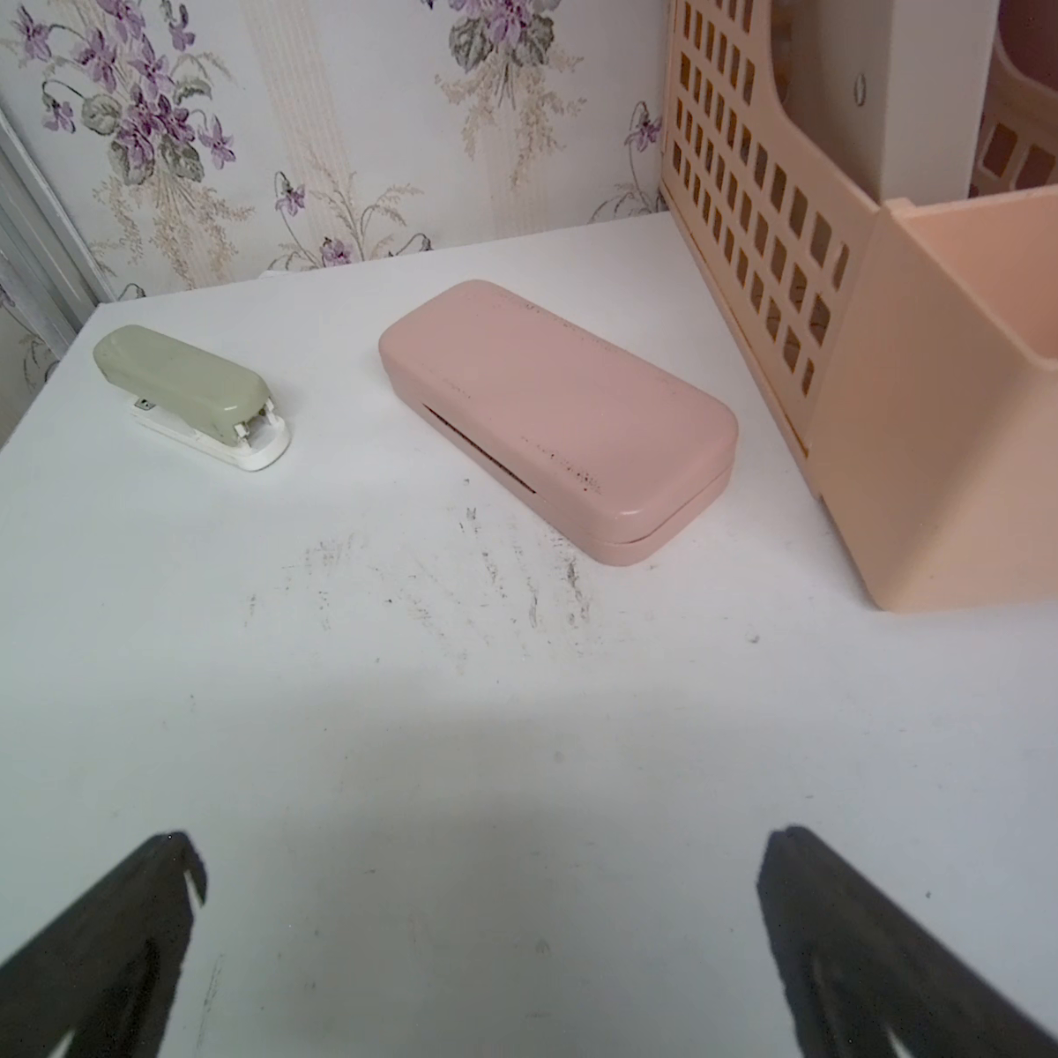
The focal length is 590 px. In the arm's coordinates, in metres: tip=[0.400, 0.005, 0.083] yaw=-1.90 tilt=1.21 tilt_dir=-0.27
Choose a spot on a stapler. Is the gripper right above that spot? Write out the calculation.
Stapler: pixel (195, 404)
Where the gripper would land: (528, 945)
Gap right in the image: about -0.134 m
Gap up in the image: about 0.184 m
Image right, in the arm's axes = (cos(yaw), sin(yaw)) = (cos(-1.90), sin(-1.90)) = (-0.323, -0.946)
Image up, in the arm's axes = (-sin(yaw), cos(yaw)) = (0.946, -0.323)
Move = gap right * image right + gap up * image up = -0.134 * (-0.323, -0.946) + 0.184 * (0.946, -0.323) = (0.217, 0.067) m
Goal = tip + move = (0.400, 0.005) + (0.217, 0.067) = (0.617, 0.072) m
Distance to move = sqrt(0.217^2 + 0.067^2) = 0.227 m
Lined up (within 0.02 m)? 0.227 >= 0.02, so no
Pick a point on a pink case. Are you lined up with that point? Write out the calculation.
Pink case: pixel (552, 413)
Where the gripper would land: (528, 945)
Gap right in the image: about 0.021 m
Gap up in the image: about 0.156 m
Image right, in the arm's axes = (cos(yaw), sin(yaw)) = (cos(-1.90), sin(-1.90)) = (-0.323, -0.946)
Image up, in the arm's axes = (-sin(yaw), cos(yaw)) = (0.946, -0.323)
Move = gap right * image right + gap up * image up = 0.021 * (-0.323, -0.946) + 0.156 * (0.946, -0.323) = (0.141, -0.070) m
Goal = tip + move = (0.400, 0.005) + (0.141, -0.070) = (0.541, -0.065) m
Distance to move = sqrt(0.141^2 + (-0.070)^2) = 0.157 m
Lined up (within 0.02 m)? 0.157 >= 0.02, so no
